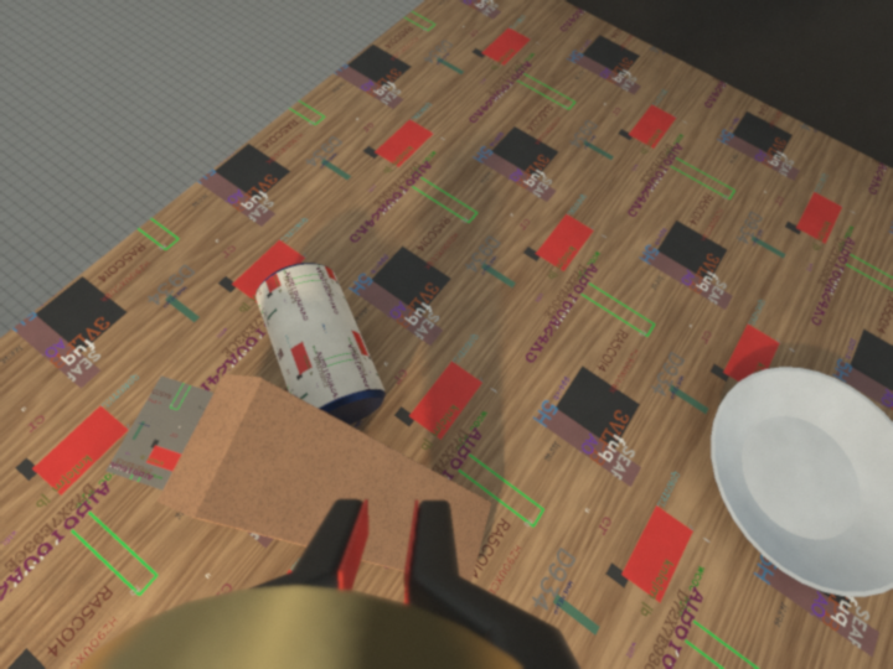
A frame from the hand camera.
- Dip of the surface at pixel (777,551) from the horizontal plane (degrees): 33°
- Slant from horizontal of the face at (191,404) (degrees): 0°
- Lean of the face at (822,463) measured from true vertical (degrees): 90°
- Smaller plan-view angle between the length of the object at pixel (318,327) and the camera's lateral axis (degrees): 65°
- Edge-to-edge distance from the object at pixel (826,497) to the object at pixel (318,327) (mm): 259 mm
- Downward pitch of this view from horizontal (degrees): 66°
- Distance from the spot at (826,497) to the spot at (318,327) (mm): 428 mm
